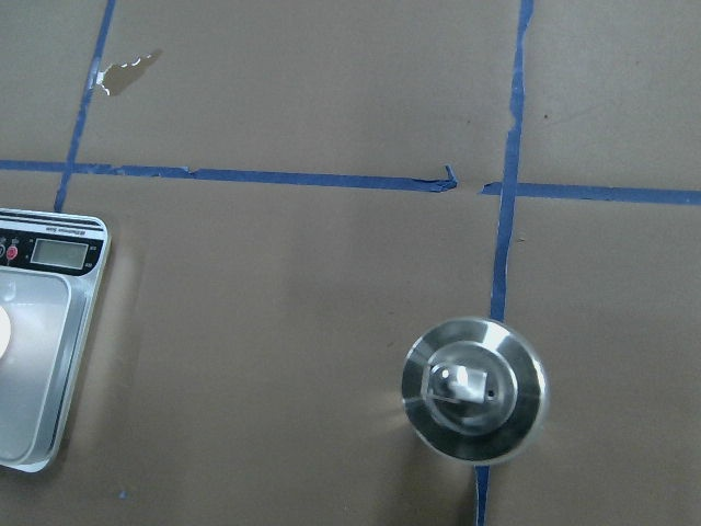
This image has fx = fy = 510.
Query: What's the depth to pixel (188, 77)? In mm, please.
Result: 459
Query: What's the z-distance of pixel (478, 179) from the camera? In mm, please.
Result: 372
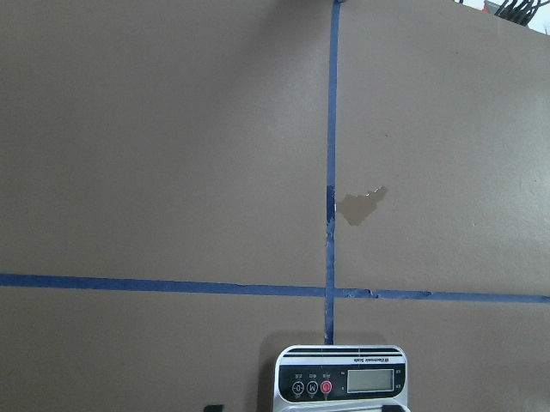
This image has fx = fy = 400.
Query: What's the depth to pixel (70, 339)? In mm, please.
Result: 330
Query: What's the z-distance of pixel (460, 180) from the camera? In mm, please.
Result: 508
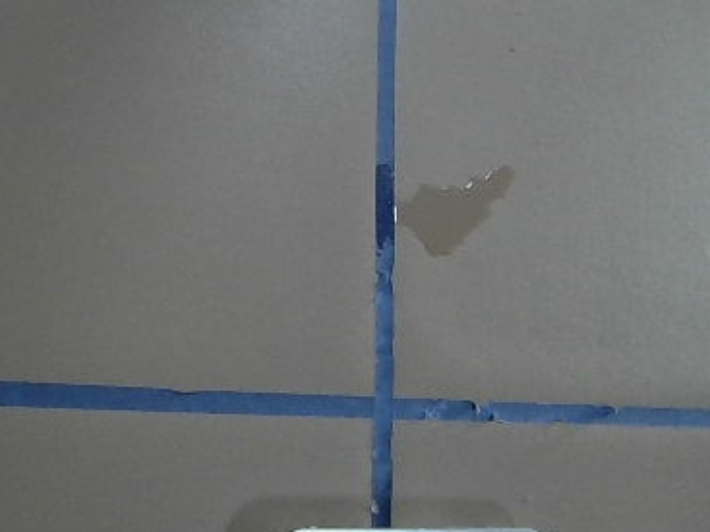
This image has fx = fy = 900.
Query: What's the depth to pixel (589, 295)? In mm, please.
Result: 484
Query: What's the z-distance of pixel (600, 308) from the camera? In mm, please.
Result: 486
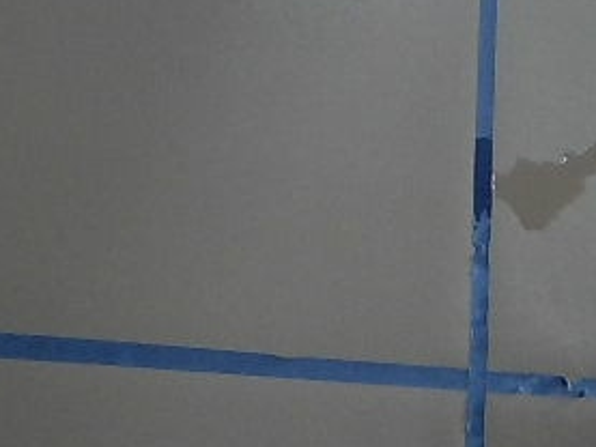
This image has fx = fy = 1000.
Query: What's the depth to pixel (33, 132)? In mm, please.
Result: 403
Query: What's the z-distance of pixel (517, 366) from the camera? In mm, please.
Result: 488
